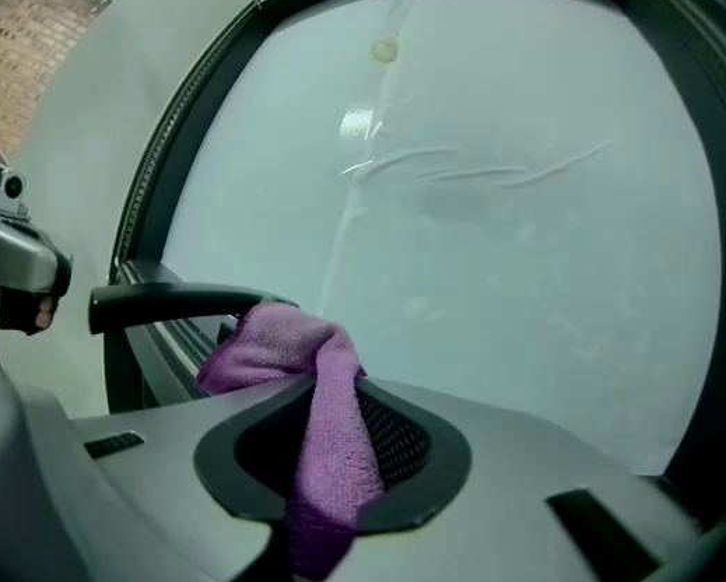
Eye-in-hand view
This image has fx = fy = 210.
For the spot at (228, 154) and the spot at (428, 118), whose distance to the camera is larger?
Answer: The spot at (228, 154).
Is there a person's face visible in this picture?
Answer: No, there isn't.
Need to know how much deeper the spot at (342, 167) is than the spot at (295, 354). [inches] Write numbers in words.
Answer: Three inches.
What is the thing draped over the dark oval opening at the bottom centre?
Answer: It is a purple cloth that looks like a small towel.
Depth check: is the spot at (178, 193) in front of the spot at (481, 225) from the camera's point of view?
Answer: No.
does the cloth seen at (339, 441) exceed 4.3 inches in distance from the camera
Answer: No.
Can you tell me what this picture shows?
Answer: A purple cloth lies over a grey surface with a dark oval opening, in front of a large pale panel with a dark frame, with part of a brick surface in the top left corner.
